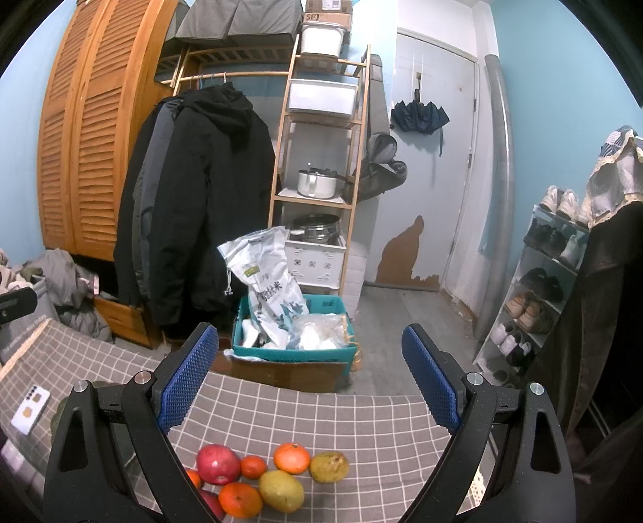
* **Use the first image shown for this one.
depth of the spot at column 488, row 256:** 55 inches
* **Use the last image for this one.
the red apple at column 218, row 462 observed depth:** 10 inches
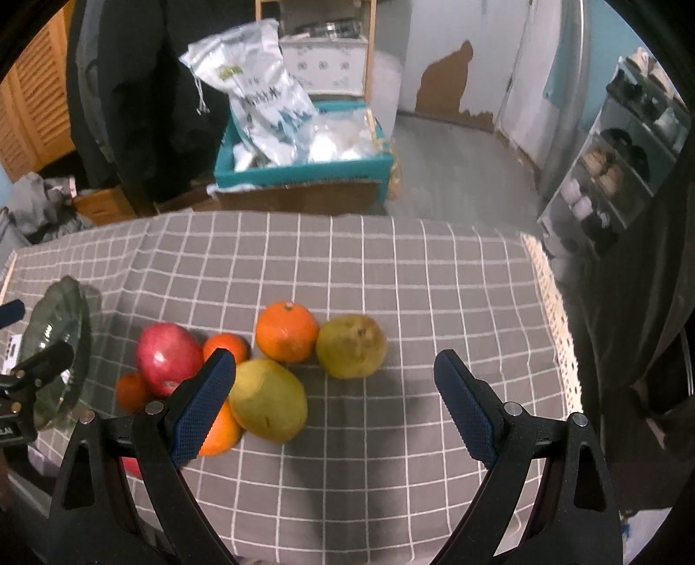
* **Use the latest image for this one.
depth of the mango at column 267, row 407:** 7 inches
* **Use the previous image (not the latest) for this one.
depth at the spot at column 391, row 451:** 14 inches
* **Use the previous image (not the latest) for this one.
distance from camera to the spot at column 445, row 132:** 55 inches
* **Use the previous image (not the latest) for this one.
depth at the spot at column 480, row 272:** 57 inches
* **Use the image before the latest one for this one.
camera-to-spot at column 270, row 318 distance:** 28 inches
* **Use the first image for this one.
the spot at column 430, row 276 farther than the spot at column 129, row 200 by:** 48 inches
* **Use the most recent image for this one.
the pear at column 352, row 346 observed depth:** 8 inches
